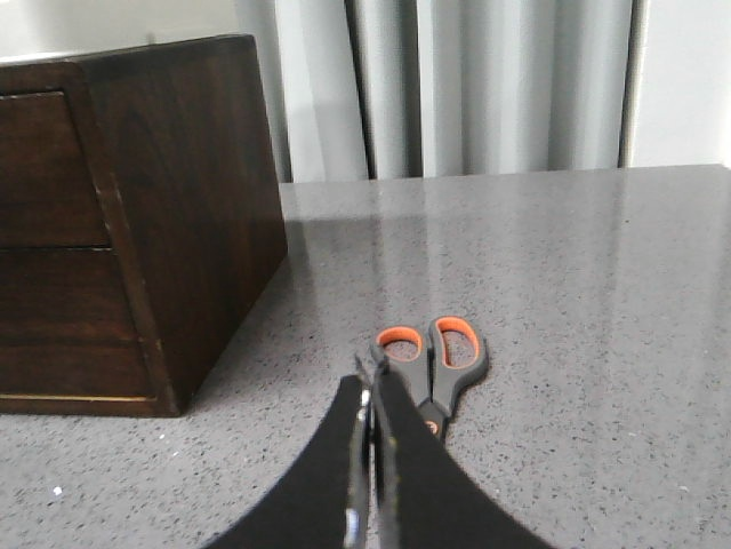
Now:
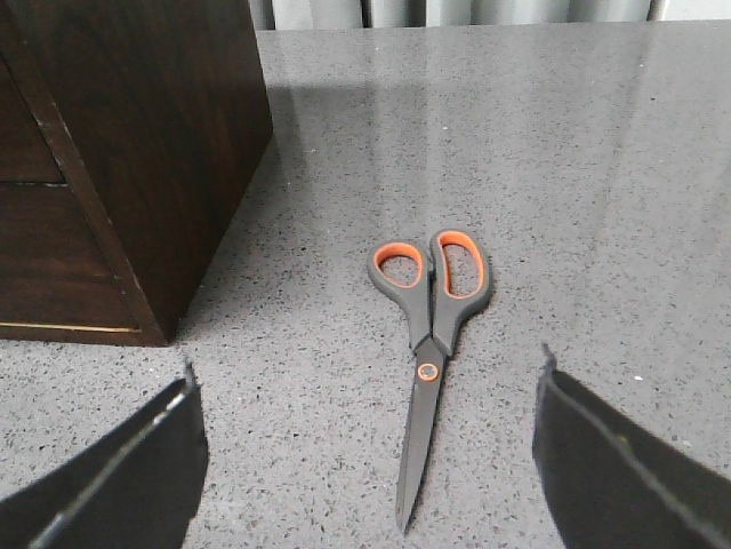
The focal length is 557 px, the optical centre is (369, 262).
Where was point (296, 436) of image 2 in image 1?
hidden
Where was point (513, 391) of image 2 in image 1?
[511, 448]
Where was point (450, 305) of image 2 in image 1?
[448, 374]
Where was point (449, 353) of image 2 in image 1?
[448, 415]
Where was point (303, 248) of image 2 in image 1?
[311, 337]
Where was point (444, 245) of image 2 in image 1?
[443, 331]
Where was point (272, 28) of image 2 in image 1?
[290, 181]
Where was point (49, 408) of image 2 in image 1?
[61, 471]
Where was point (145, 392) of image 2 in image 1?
[155, 456]
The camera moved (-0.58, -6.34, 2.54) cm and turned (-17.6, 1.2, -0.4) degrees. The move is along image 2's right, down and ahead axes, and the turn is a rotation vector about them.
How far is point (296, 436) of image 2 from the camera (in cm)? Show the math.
Same point in image 1: hidden, so can't triangulate
Depth by eye ≈ 28.0 cm
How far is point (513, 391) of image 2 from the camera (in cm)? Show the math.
Same point in image 1: (511, 448)
Lens distortion: small
Corrected for the turn = (511, 448) rotated by (17.6, -1.2, 0.4) degrees = (491, 271)
Shift in y = 271 - 391 = -120 px
Pixels from centre = 271 - 262 = 9 px
Depth = (focal length * move down - pixels from centre * move ahead) / shift = (557 * (-6.34) - 9 * 2.54) / (-120) = (-3531.38 - 22.86) / (-120) = -3554.24 / (-120) = 29.6 cm
